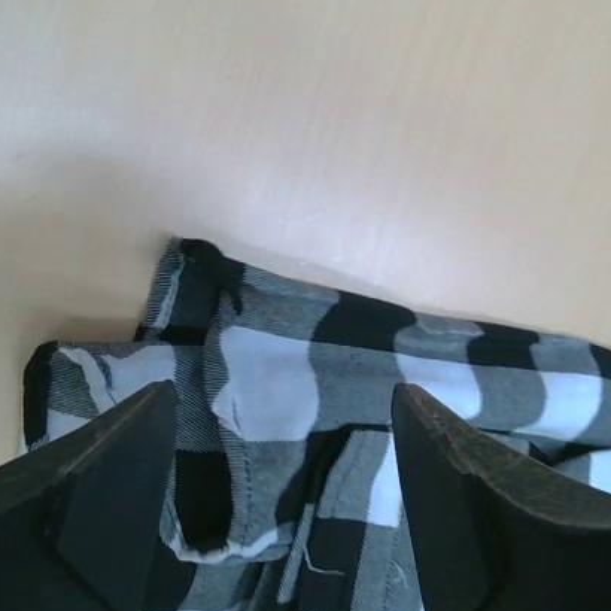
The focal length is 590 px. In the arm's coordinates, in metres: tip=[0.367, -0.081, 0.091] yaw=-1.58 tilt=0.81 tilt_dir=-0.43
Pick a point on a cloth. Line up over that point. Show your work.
Cloth: at (283, 571)
Spot straight below the gripper: (226, 353)
Gap right in the picture ≈ 0.021 m
Gap up in the picture ≈ -0.087 m
Picture right, in the arm's axes = (cos(yaw), sin(yaw)) = (cos(-1.58), sin(-1.58)) = (-0.009, -1.000)
Picture up, in the arm's axes = (-sin(yaw), cos(yaw)) = (1.000, -0.009)
Move = gap right · picture right + gap up · picture up = 0.021 · (-0.009, -1.000) + (-0.087) · (1.000, -0.009) = (-0.087, -0.020) m
Goal = tip + move = (0.367, -0.081) + (-0.087, -0.020) = (0.280, -0.101) m
Distance to move = √((-0.087)² + (-0.020)²) = 0.089 m
Lined up to begin with (within 0.02 m)? 0.089 ≥ 0.02, so no
